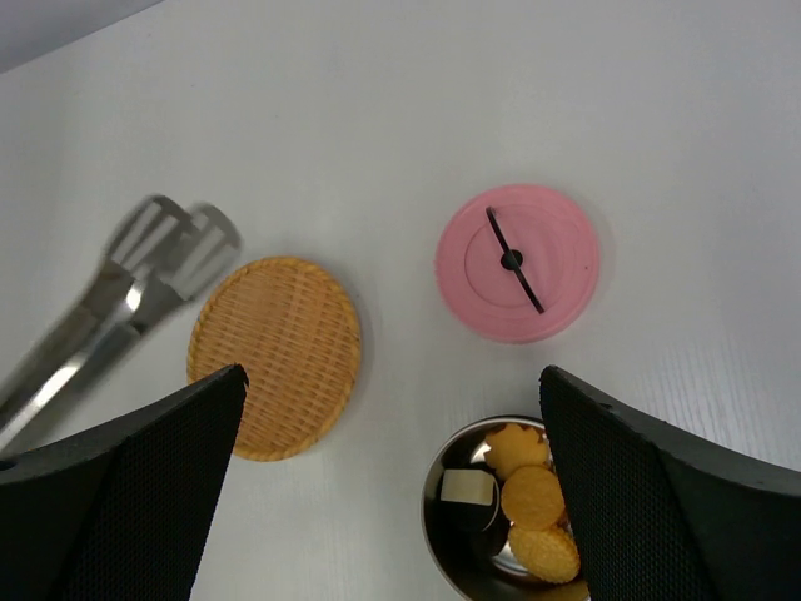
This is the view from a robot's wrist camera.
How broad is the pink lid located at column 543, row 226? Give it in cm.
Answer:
12.1 centimetres.
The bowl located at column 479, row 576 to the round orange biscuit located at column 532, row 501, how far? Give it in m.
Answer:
0.064 metres.
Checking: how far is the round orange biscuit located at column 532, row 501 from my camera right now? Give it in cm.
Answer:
31.5 centimetres.
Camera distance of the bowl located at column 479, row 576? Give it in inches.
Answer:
12.7 inches.
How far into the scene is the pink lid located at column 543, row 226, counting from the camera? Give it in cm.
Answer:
36.9 centimetres.
